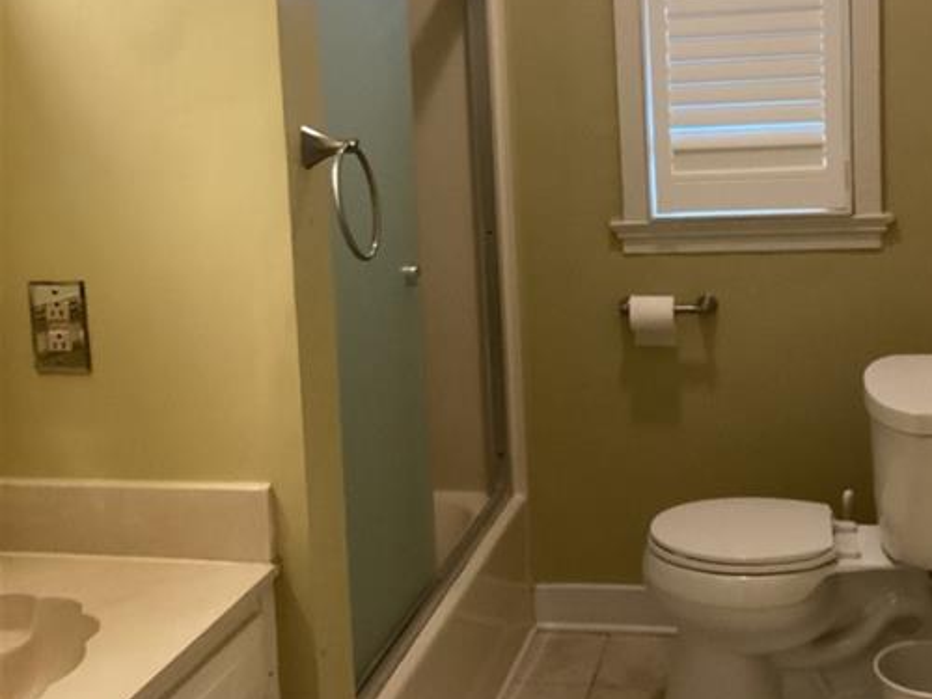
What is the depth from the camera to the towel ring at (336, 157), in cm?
166.2
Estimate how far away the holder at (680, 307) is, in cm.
317.2
